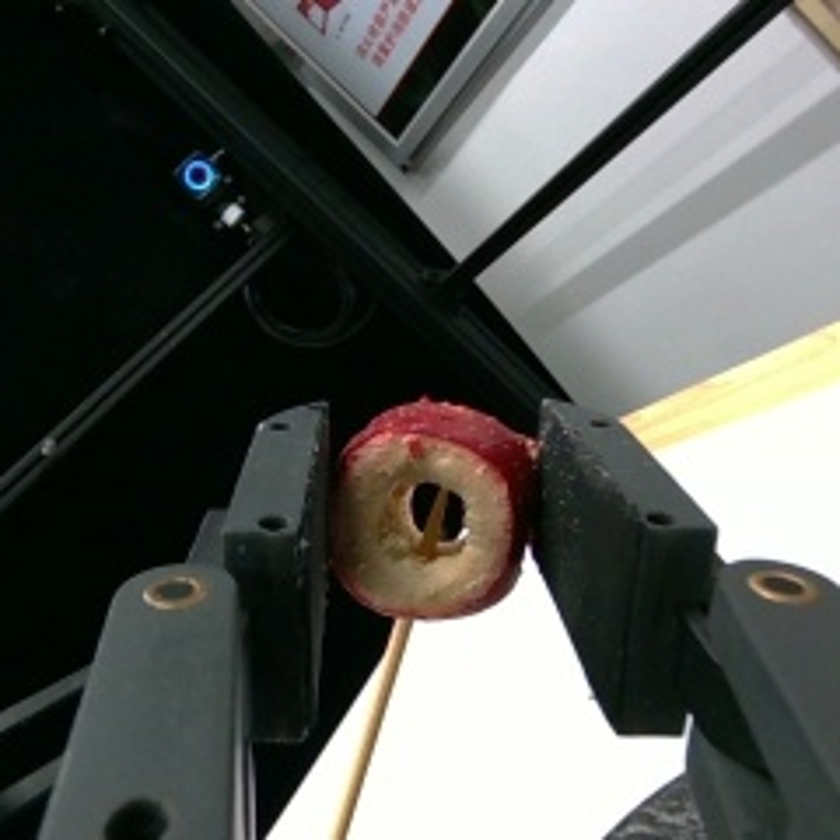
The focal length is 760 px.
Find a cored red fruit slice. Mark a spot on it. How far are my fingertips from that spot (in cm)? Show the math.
Where the fingertips would meet: at (433, 463), depth ≈ 11.2 cm
Cored red fruit slice: at (432, 446), depth ≈ 8.4 cm
Forward = object depth - fingertip depth = 8.4 - 11.2 = -2.8 cm
Right of the fingertips ≈ -0.2 cm
Down from the fingertips ≈ -0.4 cm
Total distance = √(forward² + right² + down²) = √((-2.8)² + (-0.2)² + (-0.4)²) = 2.8 cm
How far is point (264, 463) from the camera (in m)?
0.086
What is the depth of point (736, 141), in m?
1.295
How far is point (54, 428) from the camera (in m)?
1.202
